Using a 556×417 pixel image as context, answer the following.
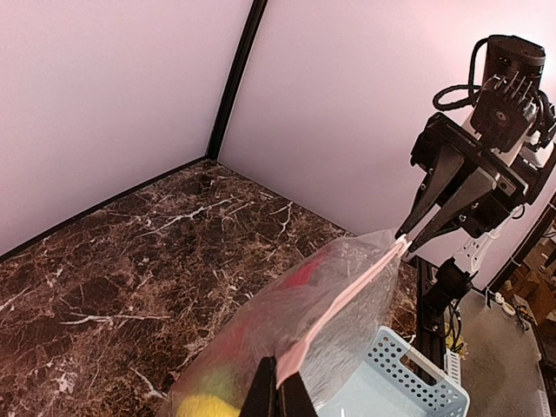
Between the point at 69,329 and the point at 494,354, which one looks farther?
the point at 494,354

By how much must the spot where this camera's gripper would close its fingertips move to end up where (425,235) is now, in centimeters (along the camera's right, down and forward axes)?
(10.3, -3.6, 9.2)

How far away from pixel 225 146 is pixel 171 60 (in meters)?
0.402

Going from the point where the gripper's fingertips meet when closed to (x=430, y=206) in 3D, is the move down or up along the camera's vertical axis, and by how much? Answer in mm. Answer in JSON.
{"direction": "up", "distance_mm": 57}

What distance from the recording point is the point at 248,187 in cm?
83.2

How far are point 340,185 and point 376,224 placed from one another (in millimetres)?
157

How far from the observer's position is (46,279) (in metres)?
0.374

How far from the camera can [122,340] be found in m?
0.356

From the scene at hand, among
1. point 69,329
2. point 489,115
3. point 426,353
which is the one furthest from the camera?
point 426,353

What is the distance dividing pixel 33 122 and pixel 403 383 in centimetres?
73.5

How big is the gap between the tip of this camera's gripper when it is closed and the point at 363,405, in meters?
0.406

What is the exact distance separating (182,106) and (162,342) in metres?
0.561

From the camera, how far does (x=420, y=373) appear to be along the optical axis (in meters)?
0.466

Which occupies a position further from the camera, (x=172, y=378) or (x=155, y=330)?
(x=155, y=330)

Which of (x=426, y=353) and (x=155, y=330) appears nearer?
(x=155, y=330)

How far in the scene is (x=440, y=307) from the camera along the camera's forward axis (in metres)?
0.601

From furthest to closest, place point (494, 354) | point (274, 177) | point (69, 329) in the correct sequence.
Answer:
1. point (274, 177)
2. point (494, 354)
3. point (69, 329)

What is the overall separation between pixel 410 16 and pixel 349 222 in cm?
61.2

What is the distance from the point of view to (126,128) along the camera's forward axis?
1.849 ft

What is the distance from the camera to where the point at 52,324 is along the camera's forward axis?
1.058 ft

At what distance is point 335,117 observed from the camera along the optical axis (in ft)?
2.546

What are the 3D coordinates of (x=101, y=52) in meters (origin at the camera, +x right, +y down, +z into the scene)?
(-0.293, -0.271, 0.408)

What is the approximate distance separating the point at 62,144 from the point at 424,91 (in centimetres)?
81.2

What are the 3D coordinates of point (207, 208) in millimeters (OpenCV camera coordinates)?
(-148, -4, 688)

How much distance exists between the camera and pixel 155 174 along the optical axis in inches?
29.04

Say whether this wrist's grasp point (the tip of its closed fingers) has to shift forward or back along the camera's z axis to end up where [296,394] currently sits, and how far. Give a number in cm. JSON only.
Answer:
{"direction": "back", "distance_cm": 2.5}

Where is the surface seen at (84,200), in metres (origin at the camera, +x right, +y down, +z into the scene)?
(-0.384, -0.020, 0.534)
